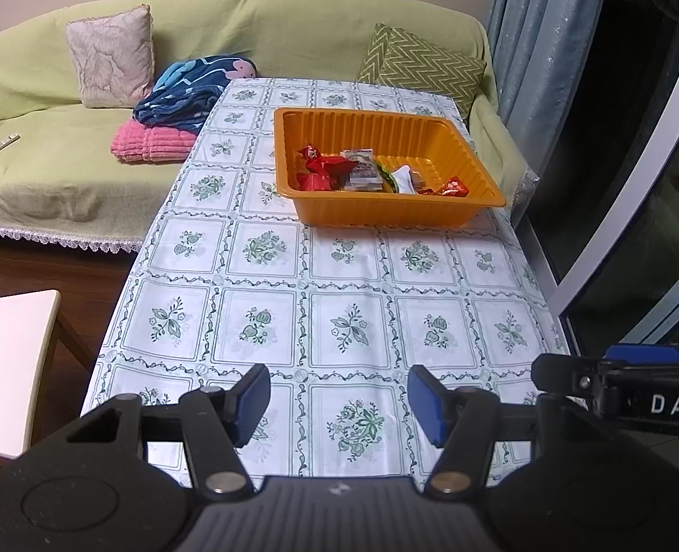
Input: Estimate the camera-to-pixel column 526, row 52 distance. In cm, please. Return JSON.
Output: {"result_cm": 103.5}
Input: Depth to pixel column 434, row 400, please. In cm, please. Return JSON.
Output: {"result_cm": 10.6}
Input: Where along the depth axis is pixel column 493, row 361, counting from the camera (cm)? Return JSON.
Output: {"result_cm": 35.8}
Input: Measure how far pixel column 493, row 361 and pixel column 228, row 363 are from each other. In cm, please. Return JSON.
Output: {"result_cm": 25.6}
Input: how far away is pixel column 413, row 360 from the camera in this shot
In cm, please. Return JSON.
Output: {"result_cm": 35.1}
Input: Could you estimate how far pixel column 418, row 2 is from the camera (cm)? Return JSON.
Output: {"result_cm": 117.8}
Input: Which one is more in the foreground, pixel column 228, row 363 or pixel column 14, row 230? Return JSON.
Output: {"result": "pixel column 228, row 363"}
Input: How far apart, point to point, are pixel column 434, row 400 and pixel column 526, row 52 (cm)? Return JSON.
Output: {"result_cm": 136.6}
